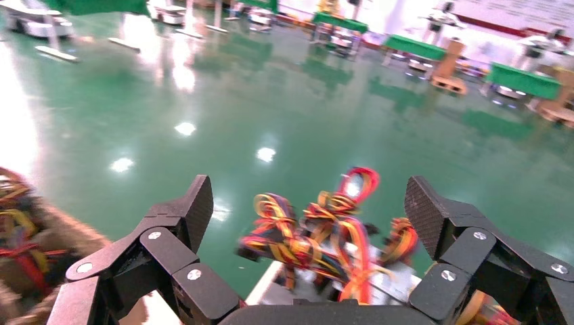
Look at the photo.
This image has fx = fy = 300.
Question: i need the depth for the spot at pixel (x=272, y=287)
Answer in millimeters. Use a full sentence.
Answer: The camera sees the spot at pixel (x=272, y=287) at a depth of 308mm.

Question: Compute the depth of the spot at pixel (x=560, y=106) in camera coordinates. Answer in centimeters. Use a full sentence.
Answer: The estimated depth of the spot at pixel (x=560, y=106) from the camera is 273.8cm.

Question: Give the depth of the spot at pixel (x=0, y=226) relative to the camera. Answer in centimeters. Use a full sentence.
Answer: The camera is separated from the spot at pixel (x=0, y=226) by 41.1cm.

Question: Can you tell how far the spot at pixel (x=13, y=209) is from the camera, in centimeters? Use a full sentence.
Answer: From the lens, the spot at pixel (x=13, y=209) is about 42.4cm away.

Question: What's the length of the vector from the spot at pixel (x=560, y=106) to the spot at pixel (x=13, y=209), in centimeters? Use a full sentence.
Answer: The distance of the spot at pixel (x=560, y=106) from the spot at pixel (x=13, y=209) is about 379.5cm.

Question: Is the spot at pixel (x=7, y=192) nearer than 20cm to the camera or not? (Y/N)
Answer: N

